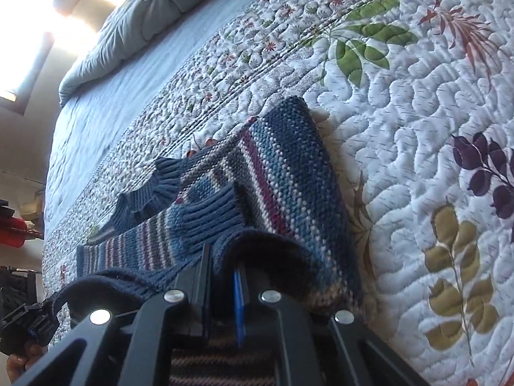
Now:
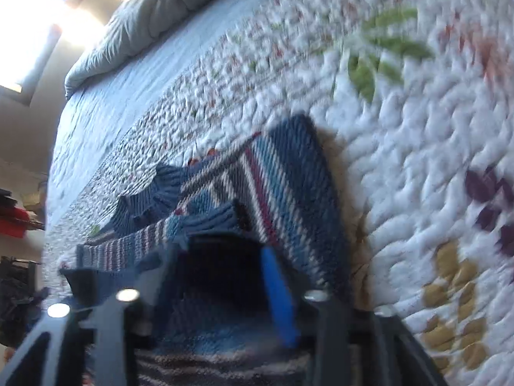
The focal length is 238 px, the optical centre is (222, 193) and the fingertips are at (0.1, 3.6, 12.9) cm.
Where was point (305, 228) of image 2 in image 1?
[304, 200]
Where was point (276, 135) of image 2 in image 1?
[271, 119]
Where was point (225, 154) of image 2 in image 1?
[223, 142]
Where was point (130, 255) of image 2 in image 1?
[131, 249]
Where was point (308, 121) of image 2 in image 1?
[301, 104]
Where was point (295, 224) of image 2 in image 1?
[295, 198]
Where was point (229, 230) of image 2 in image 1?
[232, 211]
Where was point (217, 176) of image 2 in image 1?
[216, 163]
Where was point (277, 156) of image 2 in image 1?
[273, 138]
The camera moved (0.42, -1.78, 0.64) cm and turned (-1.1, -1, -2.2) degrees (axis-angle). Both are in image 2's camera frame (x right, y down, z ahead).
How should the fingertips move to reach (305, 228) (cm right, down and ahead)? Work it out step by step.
Match in image 1: (304, 200)
Lens distortion: small
With the camera's turn undone = (304, 200) rotated by (1.1, 1, 2.2) degrees = (308, 199)
Shift in y = 199 − 228 = -29 px
Pixels from centre = 199 − 193 = 6 px
Depth = (focal length × move down − pixels from centre × move ahead) / shift = (238 × (-1.78) − 6 × 0.64) / (-29) = (-423.64 − 3.84) / (-29) = -427.48 / (-29) = 14.7 cm
Right of the camera ≈ 5.5 cm
Down from the camera ≈ 2.3 cm
Offset = (right, down, depth) − fingertips = (5.5, 2.3, 14.7) − (0.1, 3.6, 12.9) = (5.4, -1.3, 1.8) cm
Between the fingers? no
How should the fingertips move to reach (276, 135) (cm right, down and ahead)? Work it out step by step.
Match in image 1: (271, 119)
Lens distortion: too large to triangulate
Estimated depth ≈ 17.2 cm
Right of the camera = (x − centre x) × depth / focal length = (276 − 222) × 17.2 / 238 = 3.9 cm
Down from the camera = (y − centre y) × depth / focal length = (135 − 193) × 17.2 / 238 = -4.2 cm
Offset = (right, down, depth) − fingertips = (3.9, -4.2, 17.2) − (0.1, 3.6, 12.9) = (3.8, -7.8, 4.3) cm
Between the fingers? no
